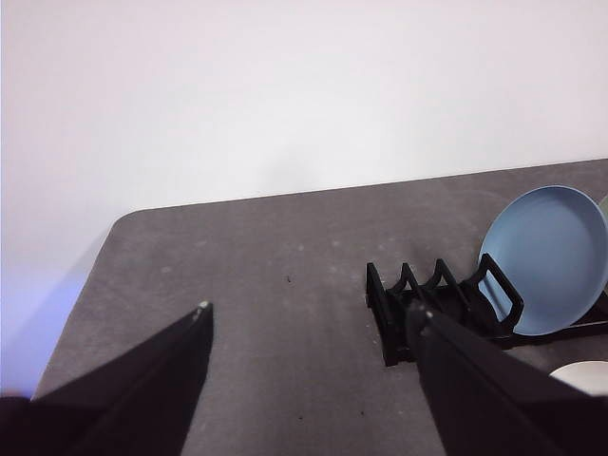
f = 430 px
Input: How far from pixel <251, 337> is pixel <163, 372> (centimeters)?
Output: Around 54 centimeters.
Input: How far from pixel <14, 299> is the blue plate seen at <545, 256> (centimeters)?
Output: Around 110 centimeters.
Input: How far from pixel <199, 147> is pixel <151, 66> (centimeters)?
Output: Around 17 centimeters.
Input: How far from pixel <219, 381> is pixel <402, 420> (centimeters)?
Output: Around 23 centimeters.
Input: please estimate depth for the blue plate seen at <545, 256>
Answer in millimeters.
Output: Looks like 585 millimeters.
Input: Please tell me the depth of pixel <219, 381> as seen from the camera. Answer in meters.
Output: Its depth is about 0.56 meters.
